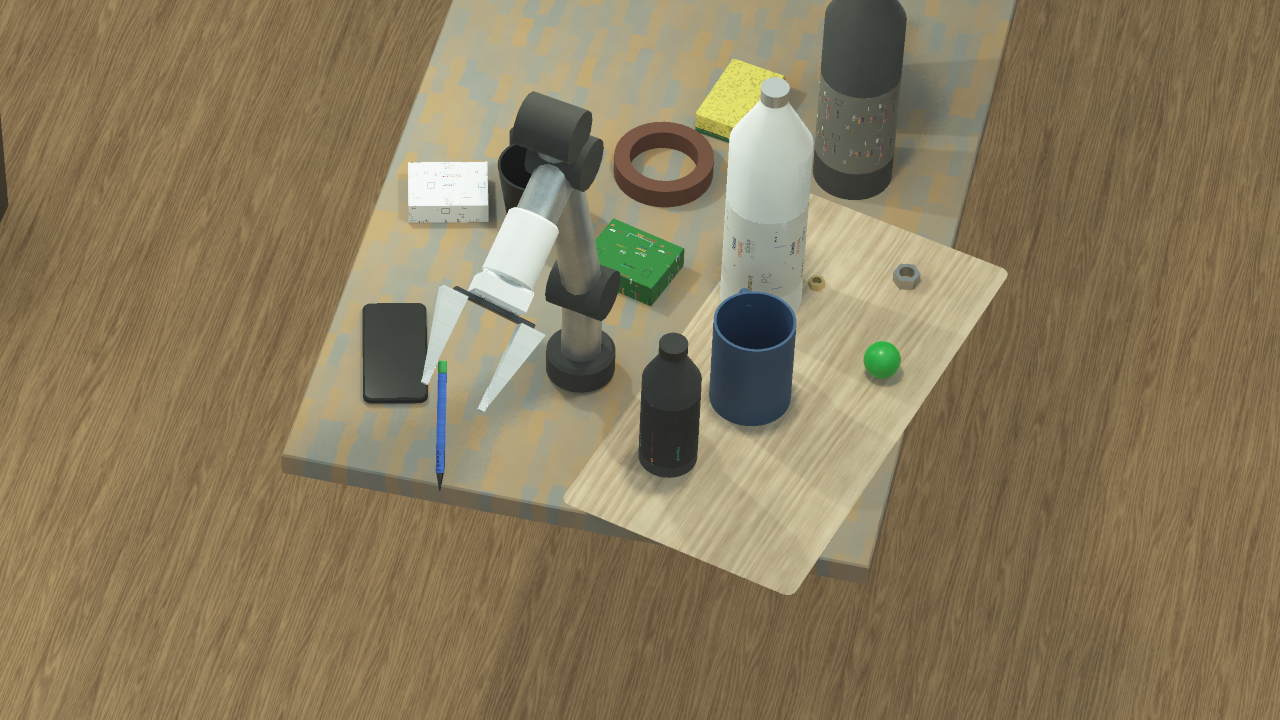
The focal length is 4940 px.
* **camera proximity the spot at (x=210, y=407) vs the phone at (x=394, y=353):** the phone at (x=394, y=353)
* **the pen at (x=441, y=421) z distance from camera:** 486 centimeters
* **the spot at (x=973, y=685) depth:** 600 centimeters
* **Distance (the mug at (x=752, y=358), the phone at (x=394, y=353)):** 40 centimeters
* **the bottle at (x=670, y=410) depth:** 507 centimeters
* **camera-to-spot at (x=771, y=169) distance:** 513 centimeters
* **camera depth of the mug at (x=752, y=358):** 512 centimeters
